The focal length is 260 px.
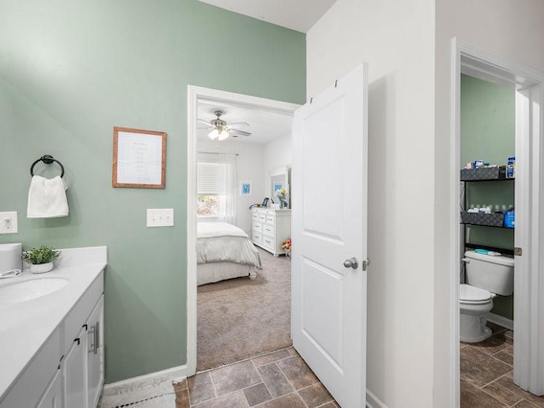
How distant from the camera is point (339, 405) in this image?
1.60 meters

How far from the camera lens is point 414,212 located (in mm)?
1339

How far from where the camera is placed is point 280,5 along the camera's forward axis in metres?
1.92

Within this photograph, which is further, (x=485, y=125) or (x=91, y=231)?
(x=485, y=125)

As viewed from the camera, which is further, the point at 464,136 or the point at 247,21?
the point at 464,136

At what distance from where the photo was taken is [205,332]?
2.45 m

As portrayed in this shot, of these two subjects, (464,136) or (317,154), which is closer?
(317,154)

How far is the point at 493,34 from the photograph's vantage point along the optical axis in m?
1.43

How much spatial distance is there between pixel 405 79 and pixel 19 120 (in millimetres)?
2138

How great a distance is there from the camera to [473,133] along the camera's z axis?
2.81 m

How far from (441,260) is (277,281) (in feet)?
9.55

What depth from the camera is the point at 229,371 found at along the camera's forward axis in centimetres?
193

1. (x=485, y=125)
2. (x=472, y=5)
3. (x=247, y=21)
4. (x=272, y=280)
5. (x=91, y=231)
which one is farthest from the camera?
(x=272, y=280)

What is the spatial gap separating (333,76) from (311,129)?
44 centimetres

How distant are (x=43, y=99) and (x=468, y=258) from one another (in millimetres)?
3629

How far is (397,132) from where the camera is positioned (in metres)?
1.43

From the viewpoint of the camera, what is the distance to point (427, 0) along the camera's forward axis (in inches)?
49.6

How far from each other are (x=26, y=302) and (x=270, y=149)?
584cm

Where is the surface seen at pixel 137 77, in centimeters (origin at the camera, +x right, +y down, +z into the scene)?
(-88, -83, 172)

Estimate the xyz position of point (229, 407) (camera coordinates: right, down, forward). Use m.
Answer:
(-0.26, 1.23, 1.59)

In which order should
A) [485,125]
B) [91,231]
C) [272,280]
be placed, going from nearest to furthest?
[91,231], [485,125], [272,280]

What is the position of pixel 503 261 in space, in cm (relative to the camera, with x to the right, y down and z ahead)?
(204, 51, 234)

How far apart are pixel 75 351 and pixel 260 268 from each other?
10.3ft
